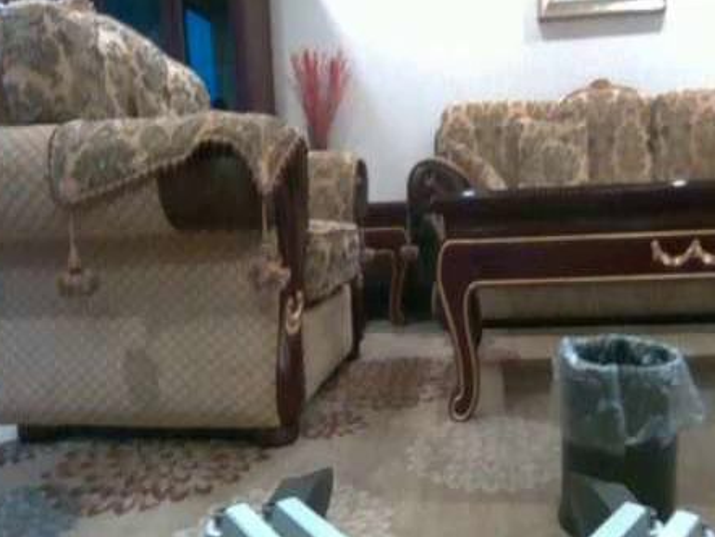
Depth of the spot at (450, 7) from the viewer?
I'd estimate 11.3 ft.
What is the distance between the camera and the spot at (405, 144)?
Looks like 11.6 ft.
Depth of the spot at (463, 442) from the viewer?
Estimated at 4.5 ft.
how far is it the spot at (405, 144) to the spot at (410, 217)
3.3 ft
